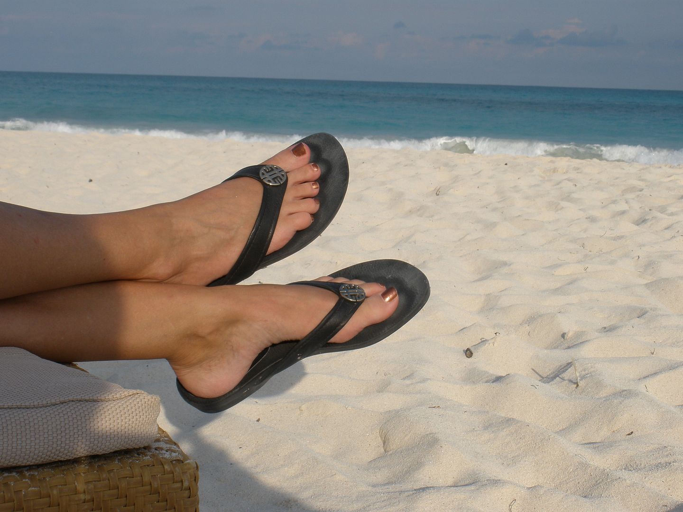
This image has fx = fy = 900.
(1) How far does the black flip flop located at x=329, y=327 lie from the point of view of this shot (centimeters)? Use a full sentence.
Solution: Relative to the camera, the black flip flop located at x=329, y=327 sits at a depth of 81cm.
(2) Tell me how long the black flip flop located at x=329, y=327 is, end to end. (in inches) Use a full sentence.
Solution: Physically, the black flip flop located at x=329, y=327 is about 9in in length.
